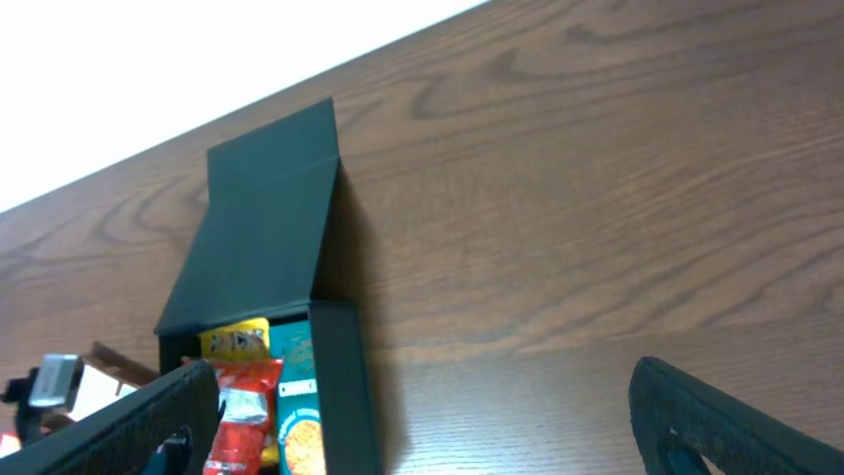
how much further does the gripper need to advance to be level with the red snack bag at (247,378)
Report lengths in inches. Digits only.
9.5

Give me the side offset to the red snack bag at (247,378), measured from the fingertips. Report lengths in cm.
left by 16.5

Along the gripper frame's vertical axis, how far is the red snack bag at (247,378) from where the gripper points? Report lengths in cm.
down by 22.2

